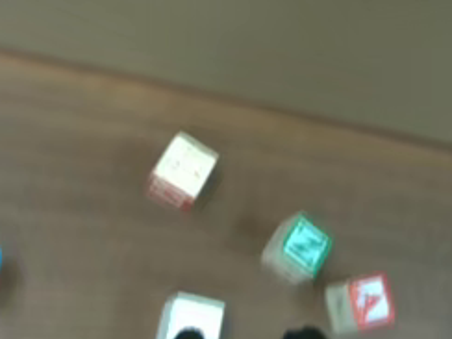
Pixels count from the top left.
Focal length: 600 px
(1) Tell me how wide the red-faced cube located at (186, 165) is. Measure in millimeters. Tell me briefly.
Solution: Approximately 31 millimeters.
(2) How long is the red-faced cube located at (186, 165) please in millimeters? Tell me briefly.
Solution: around 45 millimeters
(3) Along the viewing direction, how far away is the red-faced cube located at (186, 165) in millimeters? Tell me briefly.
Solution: Approximately 378 millimeters.
